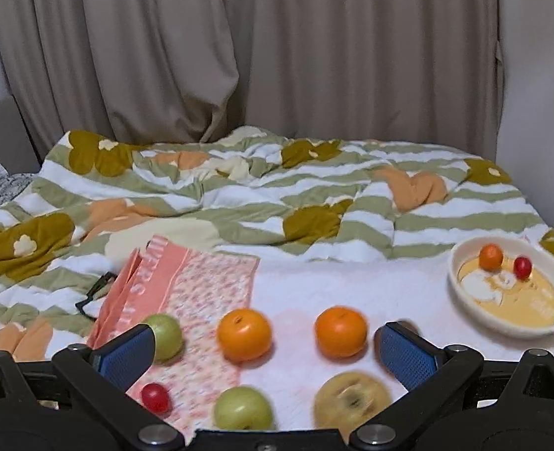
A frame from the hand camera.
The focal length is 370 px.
the point at (x=220, y=185) distance to camera = 1.07 m
the point at (x=13, y=168)/the point at (x=3, y=322) farther from lens = the point at (x=13, y=168)
lens-to-point at (x=282, y=85) distance = 1.44 m
the point at (x=396, y=106) observed depth = 1.47 m
3D distance between the point at (x=483, y=337) and the point at (x=396, y=106) = 1.29 m
the point at (x=230, y=19) observed depth = 1.27 m
